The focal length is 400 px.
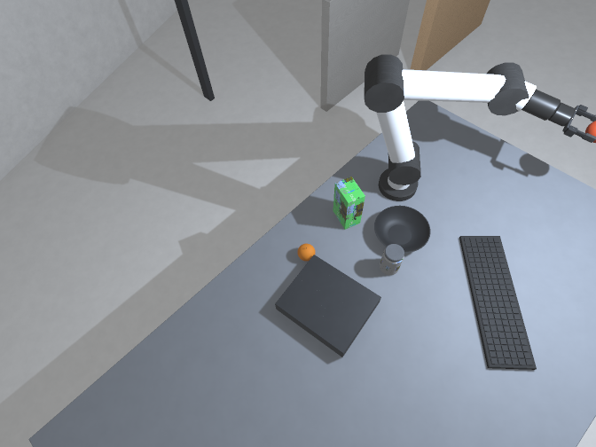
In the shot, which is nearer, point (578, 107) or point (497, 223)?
point (578, 107)

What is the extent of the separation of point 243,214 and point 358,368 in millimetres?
1235

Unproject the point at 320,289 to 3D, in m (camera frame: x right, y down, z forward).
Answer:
(0.070, 0.212, 1.278)

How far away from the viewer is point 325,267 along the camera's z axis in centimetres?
131.7

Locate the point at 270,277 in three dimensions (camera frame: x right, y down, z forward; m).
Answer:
(-0.096, 0.185, 1.363)

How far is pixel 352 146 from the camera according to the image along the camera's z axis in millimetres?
2445

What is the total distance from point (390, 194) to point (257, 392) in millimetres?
822

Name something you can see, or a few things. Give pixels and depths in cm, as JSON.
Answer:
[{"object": "bowl", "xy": [403, 228], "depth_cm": 143.8}, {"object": "jar", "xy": [391, 259], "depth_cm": 125.7}, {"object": "box", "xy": [348, 202], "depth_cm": 130.0}, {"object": "keyboard", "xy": [496, 304], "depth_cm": 127.3}]

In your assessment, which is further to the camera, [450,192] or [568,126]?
[450,192]

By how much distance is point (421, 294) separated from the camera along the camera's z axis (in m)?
1.315

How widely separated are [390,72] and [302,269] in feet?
2.127

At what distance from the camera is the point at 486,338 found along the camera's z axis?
1.221 meters

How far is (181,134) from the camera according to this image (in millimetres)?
2564

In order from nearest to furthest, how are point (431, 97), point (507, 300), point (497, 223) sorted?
point (431, 97)
point (507, 300)
point (497, 223)

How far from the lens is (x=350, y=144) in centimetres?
245.7

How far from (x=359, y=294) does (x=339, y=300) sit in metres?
0.068

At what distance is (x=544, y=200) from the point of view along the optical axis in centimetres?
148.0

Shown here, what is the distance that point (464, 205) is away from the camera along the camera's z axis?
58.39 inches
